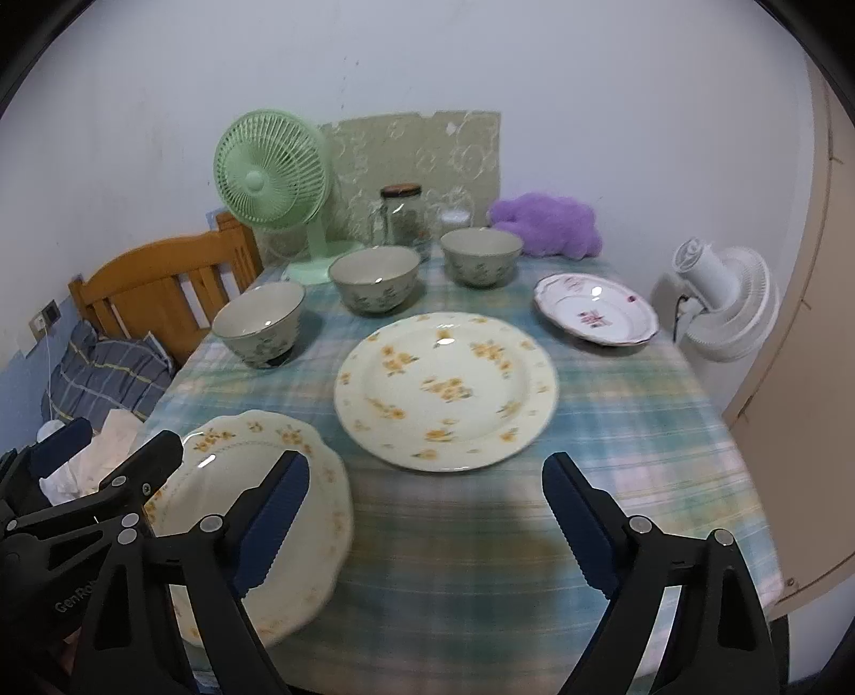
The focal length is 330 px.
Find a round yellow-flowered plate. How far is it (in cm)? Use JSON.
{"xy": [445, 391], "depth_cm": 32.8}
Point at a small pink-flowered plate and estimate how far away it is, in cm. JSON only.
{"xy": [595, 316], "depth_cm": 41.4}
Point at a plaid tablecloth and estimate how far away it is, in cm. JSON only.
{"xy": [614, 417], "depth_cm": 28.9}
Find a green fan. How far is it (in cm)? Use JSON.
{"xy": [270, 182], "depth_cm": 39.0}
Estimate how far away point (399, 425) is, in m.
0.29
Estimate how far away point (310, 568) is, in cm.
19.1
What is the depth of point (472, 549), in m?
0.21
